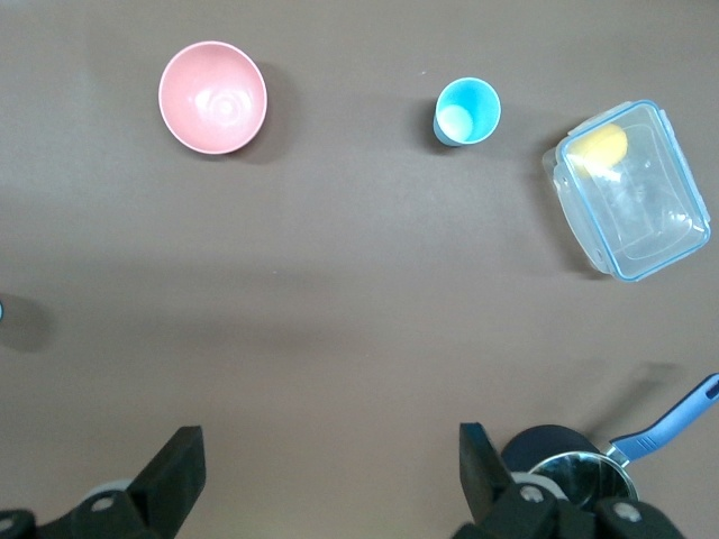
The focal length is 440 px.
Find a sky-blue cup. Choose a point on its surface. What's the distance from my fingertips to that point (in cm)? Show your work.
Where the fingertips would meet: pixel (333, 429), depth ≈ 16.4 cm
Sky-blue cup: pixel (467, 111), depth ≈ 57.6 cm
Ahead = object depth - fingertip depth = 57.6 - 16.4 = 41.2 cm
Right of the fingertips ≈ 15.1 cm
Down from the fingertips ≈ -27.2 cm
Total distance = √(ahead² + right² + down²) = √(41.2² + 15.1² + (-27.2)²) = 51.6 cm
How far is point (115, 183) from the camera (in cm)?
59.5
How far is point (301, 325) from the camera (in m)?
0.62
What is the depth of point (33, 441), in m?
0.65
